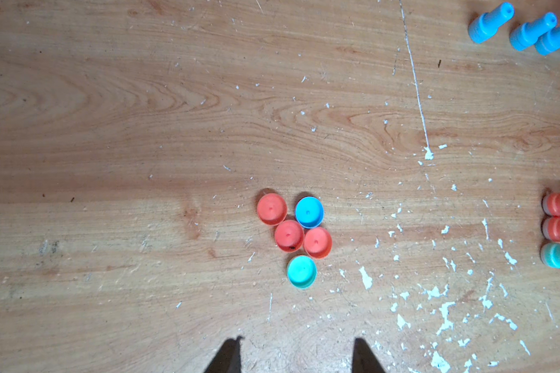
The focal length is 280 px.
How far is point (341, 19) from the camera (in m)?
0.285
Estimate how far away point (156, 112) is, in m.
0.235
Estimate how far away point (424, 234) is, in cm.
28.3
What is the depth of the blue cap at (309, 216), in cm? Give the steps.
True size ≈ 2.7 cm
Endpoints: (309, 196), (309, 228)
Apparent size = 228 − 196 = 32 px
Depth = focal length × true size / apparent size = 280 × 2.7 / 32 = 23.6 cm
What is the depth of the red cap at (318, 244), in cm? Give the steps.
True size ≈ 2.6 cm
Endpoints: (318, 227), (318, 258)
Apparent size = 258 − 227 = 31 px
Depth = focal length × true size / apparent size = 280 × 2.6 / 31 = 23.5 cm
